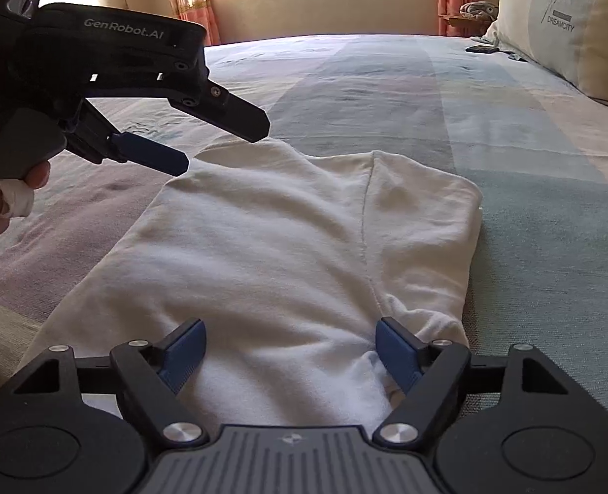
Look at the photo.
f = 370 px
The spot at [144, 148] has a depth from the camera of 7.9 in.
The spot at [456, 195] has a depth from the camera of 8.9 in.
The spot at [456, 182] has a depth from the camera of 9.2 in.
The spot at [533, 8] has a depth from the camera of 24.2 in.
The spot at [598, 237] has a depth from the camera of 8.2 in.
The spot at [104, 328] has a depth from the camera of 6.6 in.
